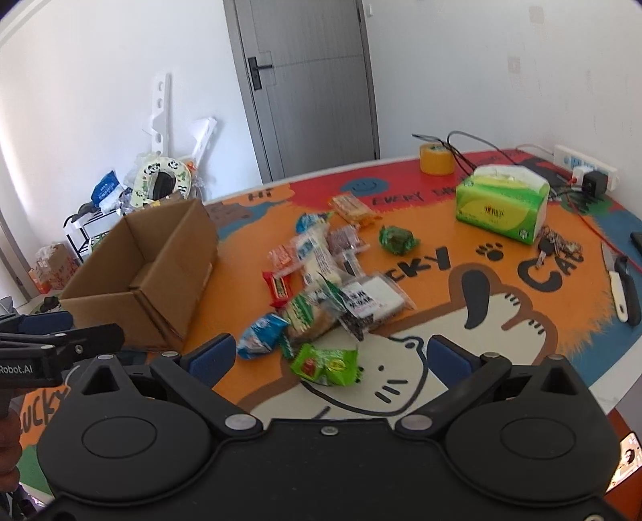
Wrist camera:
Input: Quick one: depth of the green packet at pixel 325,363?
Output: 24.7 centimetres.
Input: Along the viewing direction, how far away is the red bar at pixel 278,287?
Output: 34.9 centimetres.
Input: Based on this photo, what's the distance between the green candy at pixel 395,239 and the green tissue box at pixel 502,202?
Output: 16.4 centimetres.
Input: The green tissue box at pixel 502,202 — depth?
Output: 36.1 centimetres.
